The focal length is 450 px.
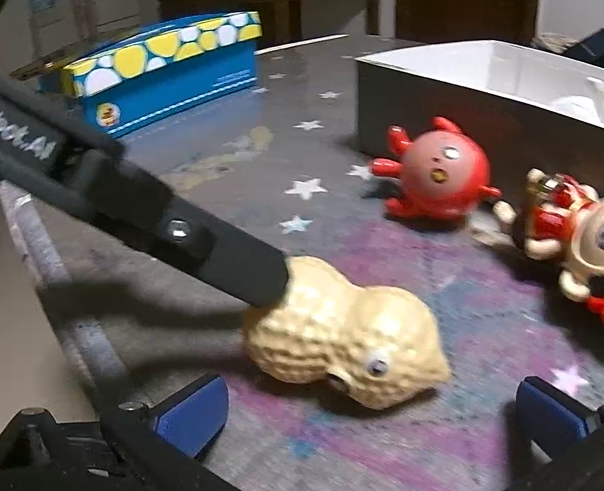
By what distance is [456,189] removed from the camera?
0.22 m

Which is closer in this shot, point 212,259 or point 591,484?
point 591,484

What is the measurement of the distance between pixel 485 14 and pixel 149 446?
2.64 m

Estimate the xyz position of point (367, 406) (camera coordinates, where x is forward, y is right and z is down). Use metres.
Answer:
(0.143, 0.021, 0.054)

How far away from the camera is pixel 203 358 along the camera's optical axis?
18.1 cm

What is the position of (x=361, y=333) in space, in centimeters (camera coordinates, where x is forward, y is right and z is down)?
(13.8, 1.8, 2.7)

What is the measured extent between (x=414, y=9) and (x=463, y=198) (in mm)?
2549

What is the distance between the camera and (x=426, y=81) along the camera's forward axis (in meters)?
0.25

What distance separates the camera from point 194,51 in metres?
0.44

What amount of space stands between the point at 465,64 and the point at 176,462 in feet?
1.32

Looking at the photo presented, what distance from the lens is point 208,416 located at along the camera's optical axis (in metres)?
0.12

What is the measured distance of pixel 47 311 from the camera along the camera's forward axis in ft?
0.71

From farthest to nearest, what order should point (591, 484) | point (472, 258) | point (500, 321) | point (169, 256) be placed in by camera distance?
1. point (472, 258)
2. point (500, 321)
3. point (169, 256)
4. point (591, 484)

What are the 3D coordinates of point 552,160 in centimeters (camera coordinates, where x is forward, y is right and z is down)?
(20.6, 12.8, -4.7)

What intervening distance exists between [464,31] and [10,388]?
8.884 feet

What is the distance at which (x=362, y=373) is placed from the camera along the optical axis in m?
0.13

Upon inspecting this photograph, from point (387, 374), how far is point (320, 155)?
229 millimetres

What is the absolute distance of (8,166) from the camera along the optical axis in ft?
0.26

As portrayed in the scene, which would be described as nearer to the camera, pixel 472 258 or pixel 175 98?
pixel 472 258

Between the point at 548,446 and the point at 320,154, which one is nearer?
the point at 548,446

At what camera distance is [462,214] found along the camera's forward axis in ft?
0.76

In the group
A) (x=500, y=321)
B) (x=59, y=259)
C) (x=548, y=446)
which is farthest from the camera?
(x=59, y=259)

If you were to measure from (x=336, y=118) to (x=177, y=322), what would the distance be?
267mm
